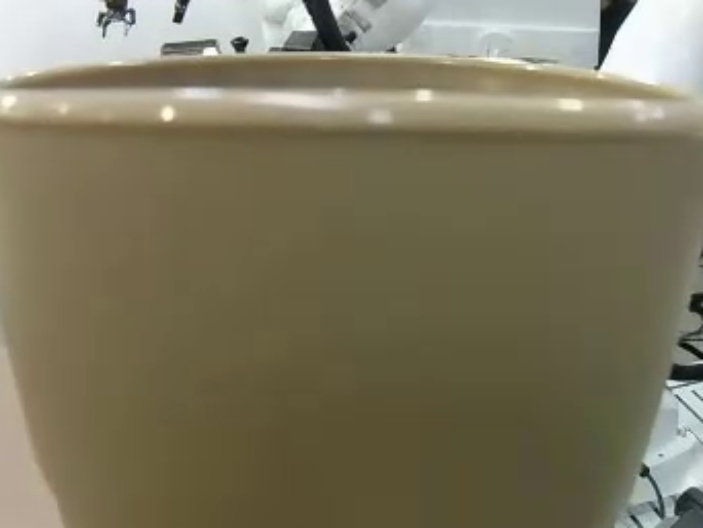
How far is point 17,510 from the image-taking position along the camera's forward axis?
531 millimetres

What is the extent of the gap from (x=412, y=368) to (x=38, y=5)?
319.3cm

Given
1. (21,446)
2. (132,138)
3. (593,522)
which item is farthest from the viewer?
(21,446)

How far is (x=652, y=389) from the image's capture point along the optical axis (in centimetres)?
6.7

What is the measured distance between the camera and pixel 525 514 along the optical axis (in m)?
0.064

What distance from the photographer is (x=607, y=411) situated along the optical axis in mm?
63

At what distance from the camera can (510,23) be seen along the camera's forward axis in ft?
6.859

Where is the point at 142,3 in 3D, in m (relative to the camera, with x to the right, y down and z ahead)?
(-0.801, -1.026, 2.710)

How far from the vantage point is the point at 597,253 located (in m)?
0.055

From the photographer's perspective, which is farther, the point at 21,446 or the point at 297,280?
the point at 21,446

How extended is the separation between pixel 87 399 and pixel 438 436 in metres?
0.030

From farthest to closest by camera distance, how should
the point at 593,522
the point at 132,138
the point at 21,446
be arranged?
1. the point at 21,446
2. the point at 593,522
3. the point at 132,138

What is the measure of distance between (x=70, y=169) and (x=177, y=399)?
0.064 feet

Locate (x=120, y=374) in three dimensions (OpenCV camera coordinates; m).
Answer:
(-0.019, 0.009, 0.057)

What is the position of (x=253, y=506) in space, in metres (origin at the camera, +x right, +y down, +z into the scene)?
(-0.008, 0.020, 0.059)

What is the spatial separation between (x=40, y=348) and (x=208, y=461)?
0.061 ft

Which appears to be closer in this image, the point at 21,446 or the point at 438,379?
the point at 438,379

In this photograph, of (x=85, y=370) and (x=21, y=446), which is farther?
(x=21, y=446)

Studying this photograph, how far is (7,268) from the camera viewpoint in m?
0.061

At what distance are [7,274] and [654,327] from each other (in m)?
0.058

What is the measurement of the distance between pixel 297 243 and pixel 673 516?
73.2 cm

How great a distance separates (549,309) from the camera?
5.5 centimetres

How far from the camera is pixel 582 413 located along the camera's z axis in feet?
0.202
